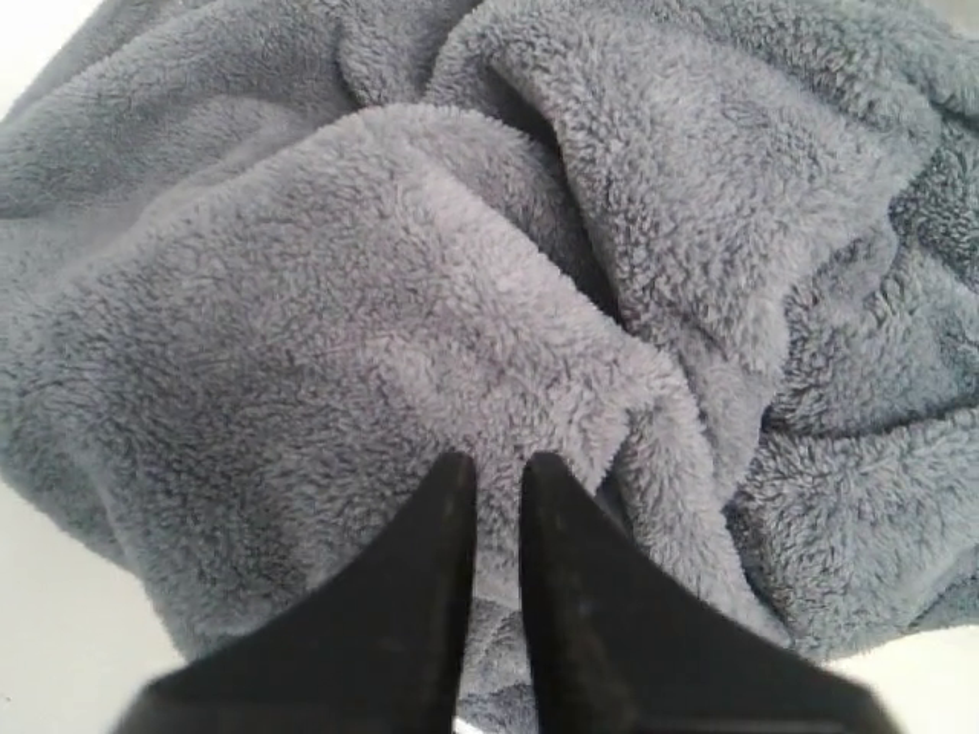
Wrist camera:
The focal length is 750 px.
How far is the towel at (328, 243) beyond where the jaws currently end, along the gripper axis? 5.8 centimeters.
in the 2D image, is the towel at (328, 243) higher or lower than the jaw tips Higher.
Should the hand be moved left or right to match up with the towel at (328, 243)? Left.
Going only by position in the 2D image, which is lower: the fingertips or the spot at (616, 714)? The spot at (616, 714).
